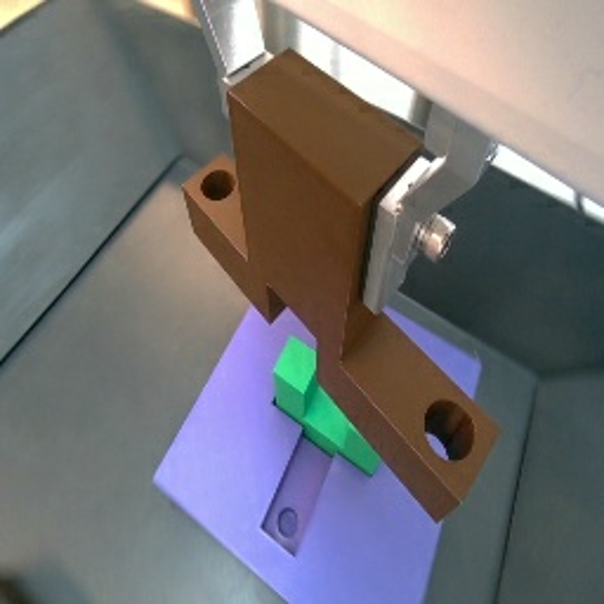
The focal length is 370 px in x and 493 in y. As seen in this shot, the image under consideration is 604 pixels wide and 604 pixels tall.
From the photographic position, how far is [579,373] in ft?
1.272

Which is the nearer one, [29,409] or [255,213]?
[255,213]

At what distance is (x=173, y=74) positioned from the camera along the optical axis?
1.627 feet

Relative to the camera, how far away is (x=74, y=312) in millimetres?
450

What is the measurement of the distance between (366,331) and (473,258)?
29.1 centimetres

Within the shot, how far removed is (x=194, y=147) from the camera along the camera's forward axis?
0.540 meters

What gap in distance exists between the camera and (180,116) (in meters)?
0.527

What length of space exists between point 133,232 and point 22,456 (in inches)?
9.31

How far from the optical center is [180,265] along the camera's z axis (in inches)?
18.91

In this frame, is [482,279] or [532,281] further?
[482,279]

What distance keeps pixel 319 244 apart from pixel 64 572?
0.369 metres

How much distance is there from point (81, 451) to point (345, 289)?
14.68 inches

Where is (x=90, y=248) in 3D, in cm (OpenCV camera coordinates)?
(-26.7, -5.2, 47.7)

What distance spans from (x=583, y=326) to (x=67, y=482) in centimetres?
53.8

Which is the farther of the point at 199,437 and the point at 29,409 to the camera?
the point at 29,409

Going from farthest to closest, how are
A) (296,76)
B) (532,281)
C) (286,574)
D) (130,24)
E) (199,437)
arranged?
(130,24) → (532,281) → (199,437) → (286,574) → (296,76)

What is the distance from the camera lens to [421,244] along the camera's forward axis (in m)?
0.111

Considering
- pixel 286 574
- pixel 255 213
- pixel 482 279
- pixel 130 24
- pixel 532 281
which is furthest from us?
pixel 130 24

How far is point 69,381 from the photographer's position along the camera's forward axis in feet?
1.358

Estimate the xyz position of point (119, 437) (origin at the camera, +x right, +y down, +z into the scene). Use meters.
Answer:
(-0.188, 0.109, 0.389)

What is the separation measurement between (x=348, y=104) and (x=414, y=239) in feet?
0.134

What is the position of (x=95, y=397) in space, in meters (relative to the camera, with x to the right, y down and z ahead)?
(-0.222, 0.080, 0.407)

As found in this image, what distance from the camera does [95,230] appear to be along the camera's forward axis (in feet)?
1.580
